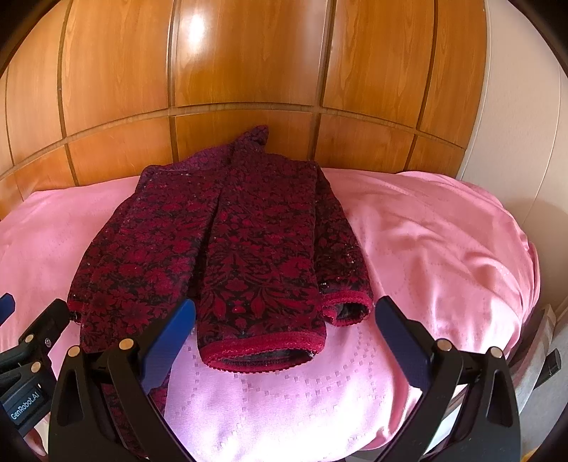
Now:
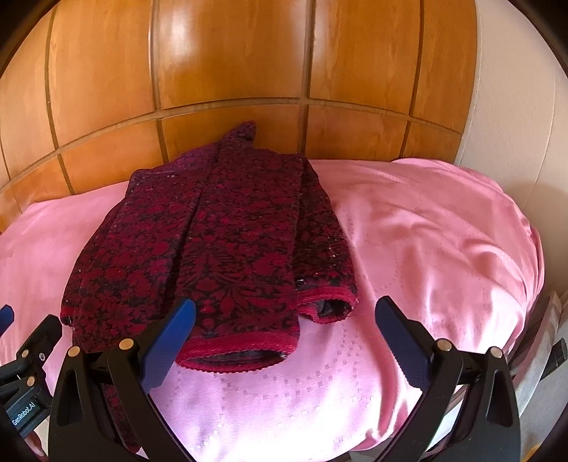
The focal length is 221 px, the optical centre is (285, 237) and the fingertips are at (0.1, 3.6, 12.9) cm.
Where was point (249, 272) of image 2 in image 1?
[277, 274]
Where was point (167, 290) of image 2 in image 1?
[189, 289]
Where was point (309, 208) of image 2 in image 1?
[324, 215]
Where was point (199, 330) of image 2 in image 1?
[231, 330]
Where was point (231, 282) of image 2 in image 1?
[260, 283]
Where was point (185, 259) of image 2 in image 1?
[211, 258]
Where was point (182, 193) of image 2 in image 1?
[200, 192]
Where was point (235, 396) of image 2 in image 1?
[256, 396]
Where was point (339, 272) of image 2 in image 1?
[358, 277]
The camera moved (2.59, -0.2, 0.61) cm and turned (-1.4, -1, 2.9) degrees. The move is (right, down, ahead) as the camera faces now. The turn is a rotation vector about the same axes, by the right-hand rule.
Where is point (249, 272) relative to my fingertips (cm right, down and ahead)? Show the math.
Same point in image 1: (277, 274)
Lens distortion: small
Corrected for the turn = (277, 274) rotated by (1.4, 1, -2.9) degrees = (283, 269)
Shift in x = 283 - 249 = 34 px
Pixels from centre = 283 - 285 = -2 px
Depth = (focal length · move right - pixels from centre · move ahead) / shift = (221 · 2.59 - (-2) · 0.61) / 34 = (572.39 - (-1.22)) / 34 = 573.61 / 34 = 16.9 cm
Right of the camera = (x - centre x) · depth / focal length = (249 - 285) · 16.9 / 221 = -2.8 cm
Down from the camera = (y - centre y) · depth / focal length = (272 - 237) · 16.9 / 221 = 2.7 cm
Offset = (right, down, depth) - fingertips = (-2.8, 2.7, 16.9) - (0.1, 3.6, 12.9) = (-2.9, -0.9, 4.0) cm
Would closing now pinch that exact spot? no
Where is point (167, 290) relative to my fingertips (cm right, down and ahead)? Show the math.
Same point in image 1: (189, 289)
Lens distortion: too large to triangulate
Depth by eye ≈ 16.2 cm
Right of the camera ≈ -9.8 cm
Down from the camera ≈ 4.4 cm
Offset = (right, down, depth) - fingertips = (-9.8, 4.4, 16.2) - (0.1, 3.6, 12.9) = (-9.9, 0.8, 3.3) cm
Would closing now pinch that exact spot? no
